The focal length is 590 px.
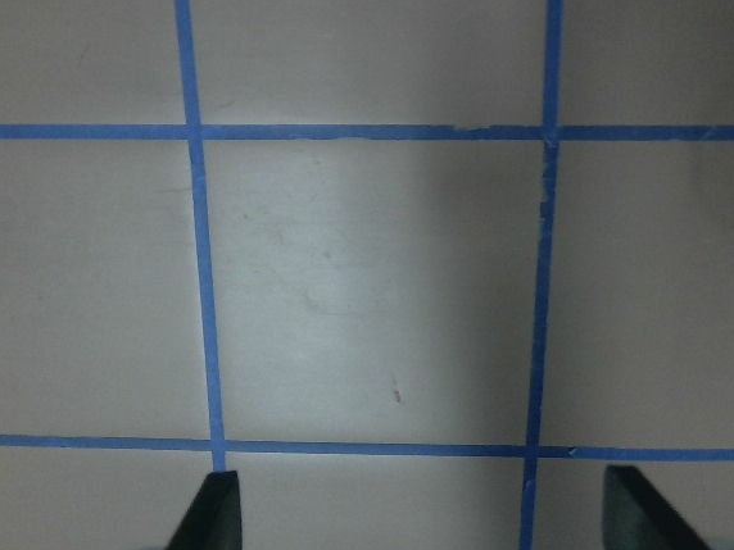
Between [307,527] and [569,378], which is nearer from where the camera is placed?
[569,378]

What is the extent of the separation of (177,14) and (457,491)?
40.1cm

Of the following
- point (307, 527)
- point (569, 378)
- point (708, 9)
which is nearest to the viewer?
point (708, 9)

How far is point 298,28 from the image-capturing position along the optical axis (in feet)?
1.266

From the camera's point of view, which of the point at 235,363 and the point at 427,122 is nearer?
the point at 427,122

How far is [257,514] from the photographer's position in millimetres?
483

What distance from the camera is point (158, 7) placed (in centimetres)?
38.6

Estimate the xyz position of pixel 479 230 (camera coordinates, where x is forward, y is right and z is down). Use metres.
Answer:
(0.415, 0.079, -0.031)

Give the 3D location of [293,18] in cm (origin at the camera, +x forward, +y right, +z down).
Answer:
(38.4, -4.8, -16.7)

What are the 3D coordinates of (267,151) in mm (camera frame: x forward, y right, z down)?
(407, -68, -84)

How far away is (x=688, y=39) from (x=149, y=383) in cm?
44.7

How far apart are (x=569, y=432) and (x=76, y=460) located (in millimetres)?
387

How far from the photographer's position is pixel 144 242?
0.428 m

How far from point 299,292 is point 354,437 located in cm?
12.3

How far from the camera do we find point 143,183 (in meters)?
0.417

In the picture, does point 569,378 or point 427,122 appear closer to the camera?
point 427,122

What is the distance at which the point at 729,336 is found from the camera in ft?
1.404

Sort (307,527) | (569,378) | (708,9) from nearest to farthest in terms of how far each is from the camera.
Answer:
(708,9), (569,378), (307,527)

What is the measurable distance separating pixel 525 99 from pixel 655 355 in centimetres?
20.9

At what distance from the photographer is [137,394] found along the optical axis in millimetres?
459

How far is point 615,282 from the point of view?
421mm

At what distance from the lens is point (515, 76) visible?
15.27 inches

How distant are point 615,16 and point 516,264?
173mm
